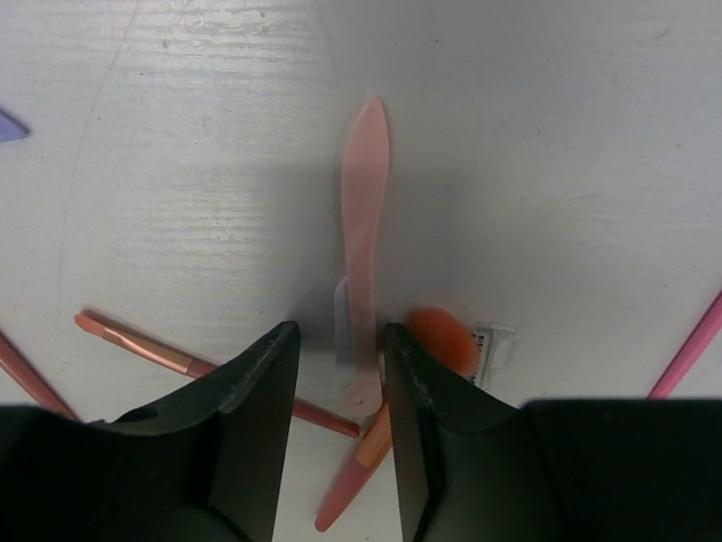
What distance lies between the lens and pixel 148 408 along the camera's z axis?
0.249 feet

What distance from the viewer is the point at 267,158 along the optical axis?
12.3 centimetres

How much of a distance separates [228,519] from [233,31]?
0.348 ft

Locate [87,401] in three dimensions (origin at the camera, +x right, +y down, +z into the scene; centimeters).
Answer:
(-9.9, 4.8, 15.9)

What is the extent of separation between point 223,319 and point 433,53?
0.327 feet

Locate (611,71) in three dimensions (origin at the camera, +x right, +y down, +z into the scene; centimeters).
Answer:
(6.5, -5.2, 11.6)

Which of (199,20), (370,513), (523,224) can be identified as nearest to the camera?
(199,20)

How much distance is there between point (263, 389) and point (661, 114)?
0.126m

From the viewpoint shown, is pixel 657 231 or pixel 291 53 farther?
pixel 657 231

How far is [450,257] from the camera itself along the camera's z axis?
13.8 cm

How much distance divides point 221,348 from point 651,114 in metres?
0.146

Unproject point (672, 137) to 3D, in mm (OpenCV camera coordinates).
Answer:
(86, -37, 124)

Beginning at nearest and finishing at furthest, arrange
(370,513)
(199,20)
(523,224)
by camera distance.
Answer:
(199,20) → (523,224) → (370,513)

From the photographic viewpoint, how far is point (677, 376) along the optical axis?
162mm

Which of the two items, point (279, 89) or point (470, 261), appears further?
point (470, 261)

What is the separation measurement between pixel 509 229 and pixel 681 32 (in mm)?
63

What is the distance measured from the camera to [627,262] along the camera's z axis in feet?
0.462

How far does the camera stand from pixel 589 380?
0.532 ft

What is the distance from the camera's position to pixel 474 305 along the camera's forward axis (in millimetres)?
146

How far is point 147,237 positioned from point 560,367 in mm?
144

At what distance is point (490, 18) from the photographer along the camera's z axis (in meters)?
0.109

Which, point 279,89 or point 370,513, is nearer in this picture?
point 279,89

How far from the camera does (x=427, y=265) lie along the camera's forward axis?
139 millimetres
